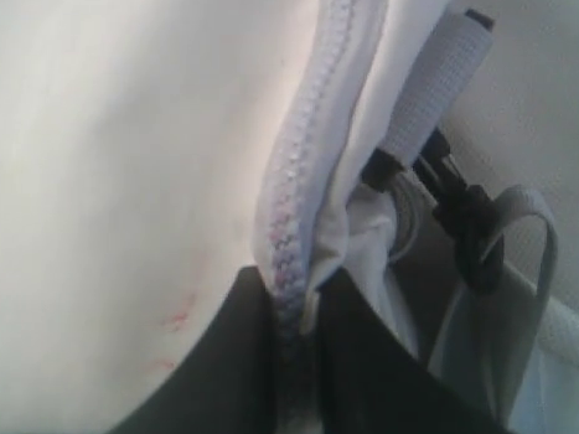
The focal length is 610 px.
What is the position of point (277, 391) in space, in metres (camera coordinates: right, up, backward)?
(-0.002, -0.031, -0.111)

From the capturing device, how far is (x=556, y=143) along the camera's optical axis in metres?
0.218

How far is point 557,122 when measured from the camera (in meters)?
0.219

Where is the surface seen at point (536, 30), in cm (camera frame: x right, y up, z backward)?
(9.2, 6.9, -22.5)

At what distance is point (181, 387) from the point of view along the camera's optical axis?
81 mm

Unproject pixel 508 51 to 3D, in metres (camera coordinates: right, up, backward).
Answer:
(0.081, 0.061, -0.223)

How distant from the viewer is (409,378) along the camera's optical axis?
0.080 meters

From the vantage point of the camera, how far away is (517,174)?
8.46 inches

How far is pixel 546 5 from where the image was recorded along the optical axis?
0.745ft

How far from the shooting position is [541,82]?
22.2 centimetres

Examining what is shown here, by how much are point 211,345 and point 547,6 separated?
0.199 meters

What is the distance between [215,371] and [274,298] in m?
0.025

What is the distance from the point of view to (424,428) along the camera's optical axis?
0.227 feet

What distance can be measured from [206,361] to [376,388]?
0.078ft

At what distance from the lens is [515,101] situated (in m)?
0.220
